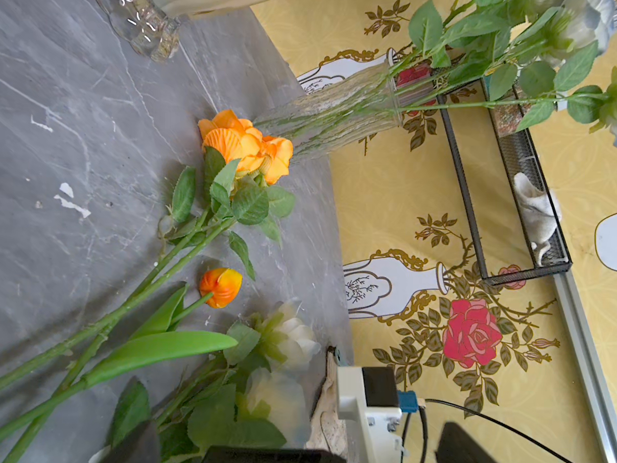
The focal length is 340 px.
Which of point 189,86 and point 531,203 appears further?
point 531,203

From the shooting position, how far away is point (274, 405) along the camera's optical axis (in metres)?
0.29

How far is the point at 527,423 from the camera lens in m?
0.63

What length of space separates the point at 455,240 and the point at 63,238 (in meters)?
0.73

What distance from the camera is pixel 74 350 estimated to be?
0.20 m

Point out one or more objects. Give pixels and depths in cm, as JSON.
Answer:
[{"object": "pale rose", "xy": [286, 334], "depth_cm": 34.5}]

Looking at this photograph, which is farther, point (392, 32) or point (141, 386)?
point (392, 32)

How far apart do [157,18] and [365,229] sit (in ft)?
2.08

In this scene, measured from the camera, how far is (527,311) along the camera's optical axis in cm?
67.7

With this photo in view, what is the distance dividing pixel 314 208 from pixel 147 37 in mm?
416

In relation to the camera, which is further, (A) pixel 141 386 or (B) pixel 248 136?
(B) pixel 248 136

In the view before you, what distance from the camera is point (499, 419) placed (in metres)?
0.65

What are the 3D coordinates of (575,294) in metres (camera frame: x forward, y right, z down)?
(0.625, 0.471, 0.105)

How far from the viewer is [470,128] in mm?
816

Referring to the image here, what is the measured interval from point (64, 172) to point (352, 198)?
0.72 metres

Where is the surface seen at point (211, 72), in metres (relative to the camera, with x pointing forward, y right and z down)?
(0.421, -0.119, -0.181)

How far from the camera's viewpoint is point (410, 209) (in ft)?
2.69

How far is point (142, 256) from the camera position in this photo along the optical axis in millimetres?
259
